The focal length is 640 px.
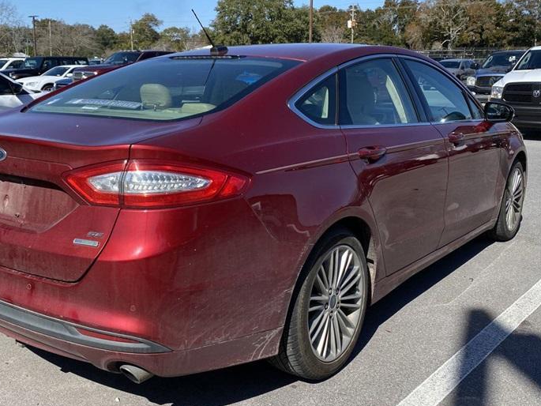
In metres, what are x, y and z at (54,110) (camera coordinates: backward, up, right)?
(-3.28, 0.48, -1.13)

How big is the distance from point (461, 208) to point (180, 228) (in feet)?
8.92

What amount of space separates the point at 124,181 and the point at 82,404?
49.3 inches

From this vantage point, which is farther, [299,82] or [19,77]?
[19,77]

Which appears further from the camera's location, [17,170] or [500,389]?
[500,389]

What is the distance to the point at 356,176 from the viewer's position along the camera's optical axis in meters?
3.28

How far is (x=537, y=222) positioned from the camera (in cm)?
654

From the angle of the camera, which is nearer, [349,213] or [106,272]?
[106,272]

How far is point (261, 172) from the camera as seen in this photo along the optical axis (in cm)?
271

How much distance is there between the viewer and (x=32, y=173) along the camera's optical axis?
2.63 metres

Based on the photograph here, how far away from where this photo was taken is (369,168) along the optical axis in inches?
134

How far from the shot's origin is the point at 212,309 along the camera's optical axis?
259 cm

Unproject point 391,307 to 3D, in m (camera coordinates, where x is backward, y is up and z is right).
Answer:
(-4.33, -0.69, 0.80)

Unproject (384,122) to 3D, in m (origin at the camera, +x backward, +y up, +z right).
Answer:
(-3.76, 0.47, 0.66)

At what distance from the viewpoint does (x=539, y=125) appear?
12.9 meters

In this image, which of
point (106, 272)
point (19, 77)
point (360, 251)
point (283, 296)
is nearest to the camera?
point (106, 272)

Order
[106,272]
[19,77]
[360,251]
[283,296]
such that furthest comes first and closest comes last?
[19,77]
[360,251]
[283,296]
[106,272]

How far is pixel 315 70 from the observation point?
338 centimetres

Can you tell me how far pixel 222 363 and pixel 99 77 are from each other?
6.77 ft

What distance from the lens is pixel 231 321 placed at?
2672mm

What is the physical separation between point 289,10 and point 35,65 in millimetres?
41582

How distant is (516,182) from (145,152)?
425cm

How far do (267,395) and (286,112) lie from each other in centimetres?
139
